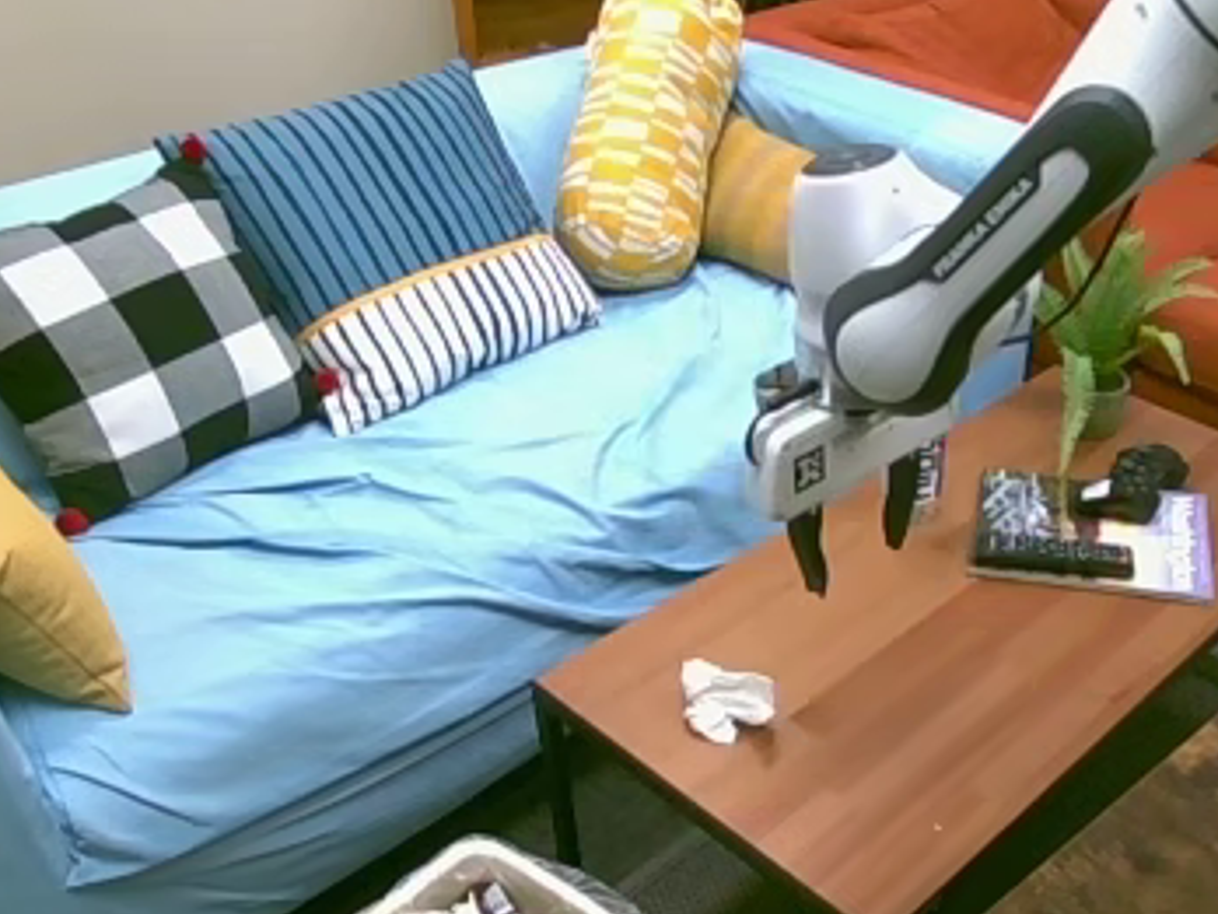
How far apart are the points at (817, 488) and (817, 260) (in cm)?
17.8
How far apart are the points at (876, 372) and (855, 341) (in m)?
0.023
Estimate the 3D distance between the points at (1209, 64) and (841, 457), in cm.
41.0
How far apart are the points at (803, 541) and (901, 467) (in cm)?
10.2
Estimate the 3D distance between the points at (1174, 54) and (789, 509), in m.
0.429
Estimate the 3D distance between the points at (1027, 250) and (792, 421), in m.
0.266
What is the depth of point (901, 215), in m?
0.931
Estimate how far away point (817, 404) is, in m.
1.020
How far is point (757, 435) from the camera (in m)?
0.996
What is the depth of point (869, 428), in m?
1.062
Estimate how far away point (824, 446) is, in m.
1.033
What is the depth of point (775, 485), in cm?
100.9
